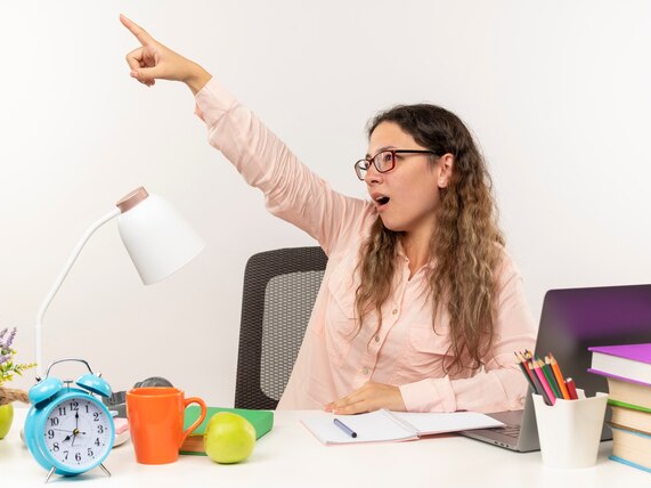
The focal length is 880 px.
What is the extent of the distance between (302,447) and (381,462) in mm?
160

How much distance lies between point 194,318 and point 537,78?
59.8 inches

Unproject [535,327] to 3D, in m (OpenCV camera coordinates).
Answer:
(0.51, 0.21, 2.16)

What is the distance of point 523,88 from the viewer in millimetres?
3228

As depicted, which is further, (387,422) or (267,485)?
(387,422)

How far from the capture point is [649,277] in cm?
333

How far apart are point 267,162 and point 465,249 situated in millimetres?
555

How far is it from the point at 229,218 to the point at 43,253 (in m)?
0.63

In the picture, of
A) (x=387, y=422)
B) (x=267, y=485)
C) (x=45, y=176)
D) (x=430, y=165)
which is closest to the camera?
(x=267, y=485)

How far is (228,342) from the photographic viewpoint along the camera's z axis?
3.08 metres

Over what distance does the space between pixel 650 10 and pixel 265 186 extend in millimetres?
1848

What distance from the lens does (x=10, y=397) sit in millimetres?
1475

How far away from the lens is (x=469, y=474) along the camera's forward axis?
1371mm

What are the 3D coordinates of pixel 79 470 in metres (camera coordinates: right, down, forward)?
(-0.37, 0.34, 1.33)

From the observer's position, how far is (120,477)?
135 cm

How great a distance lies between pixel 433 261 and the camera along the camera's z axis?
7.49ft

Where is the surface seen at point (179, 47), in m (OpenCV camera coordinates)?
(-0.49, -0.66, 2.99)

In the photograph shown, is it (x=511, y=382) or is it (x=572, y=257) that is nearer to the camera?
(x=511, y=382)

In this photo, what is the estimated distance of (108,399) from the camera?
1.83m

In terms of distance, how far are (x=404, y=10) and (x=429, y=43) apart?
0.48 ft

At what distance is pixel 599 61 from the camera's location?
3268mm

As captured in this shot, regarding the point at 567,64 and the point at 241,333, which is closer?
the point at 241,333

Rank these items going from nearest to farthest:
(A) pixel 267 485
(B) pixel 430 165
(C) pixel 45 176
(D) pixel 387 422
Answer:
1. (A) pixel 267 485
2. (D) pixel 387 422
3. (B) pixel 430 165
4. (C) pixel 45 176
